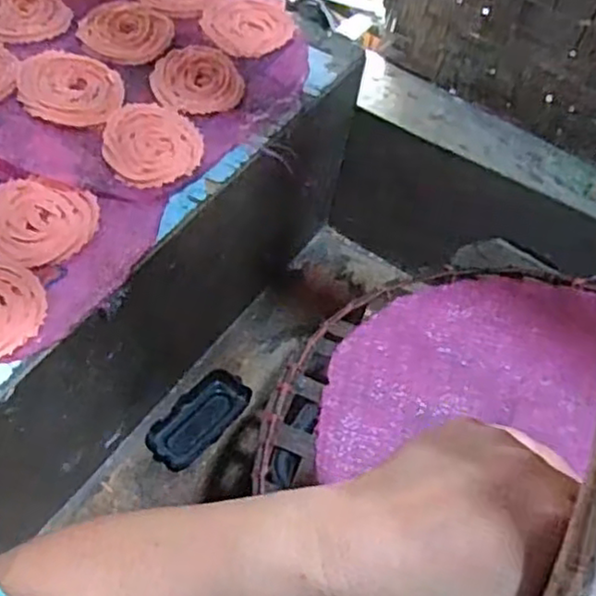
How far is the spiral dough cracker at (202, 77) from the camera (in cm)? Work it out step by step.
Edge pixels: (148, 83), (245, 83)
Actual span ≈ 8.5 cm
Span in the image = 245 − 148 = 97 px
Focal length ≈ 690 px
Depth = focal length × actual span ÷ span in the image = 690 × 8.5 ÷ 97 = 60.5 cm
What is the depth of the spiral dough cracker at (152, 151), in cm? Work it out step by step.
Edge pixels: (101, 145), (204, 145)
Actual span ≈ 8.3 cm
Span in the image = 204 − 101 = 103 px
Depth = focal length × actual span ÷ span in the image = 690 × 8.3 ÷ 103 = 55.6 cm
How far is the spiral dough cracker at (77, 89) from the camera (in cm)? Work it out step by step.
Edge pixels: (16, 91), (125, 91)
Actual span ≈ 9.1 cm
Span in the image = 125 − 16 = 109 px
Depth = focal length × actual span ÷ span in the image = 690 × 9.1 ÷ 109 = 57.6 cm
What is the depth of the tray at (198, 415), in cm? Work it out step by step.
Edge pixels: (239, 378), (156, 462)
Actual span ≈ 11.9 cm
Span in the image = √((239 − 156)² + (462 − 378)²) = 118 px
Depth = focal length × actual span ÷ span in the image = 690 × 11.9 ÷ 118 = 69.6 cm
